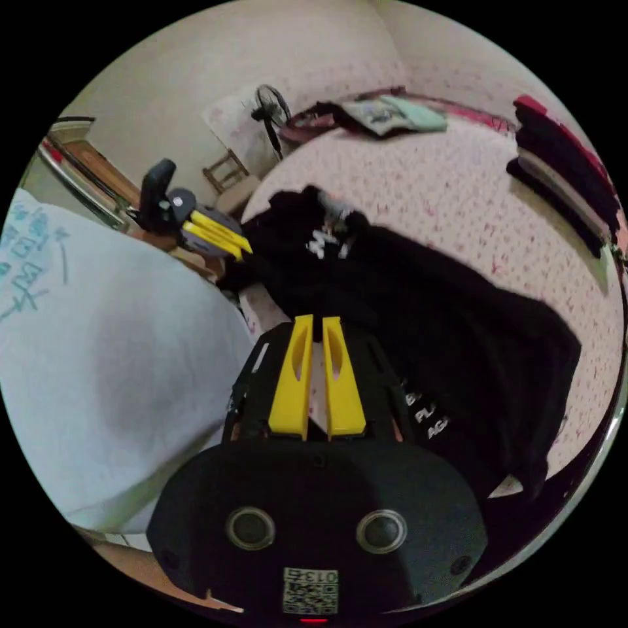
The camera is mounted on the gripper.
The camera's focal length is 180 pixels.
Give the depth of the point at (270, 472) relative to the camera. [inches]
1.6 inches
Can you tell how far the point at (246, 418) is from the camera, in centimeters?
6.1 centimeters
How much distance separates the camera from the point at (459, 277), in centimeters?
16.5 centimeters
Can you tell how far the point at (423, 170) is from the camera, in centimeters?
25.6 centimeters
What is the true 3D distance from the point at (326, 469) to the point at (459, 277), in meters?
0.222 meters
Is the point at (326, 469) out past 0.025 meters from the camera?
yep
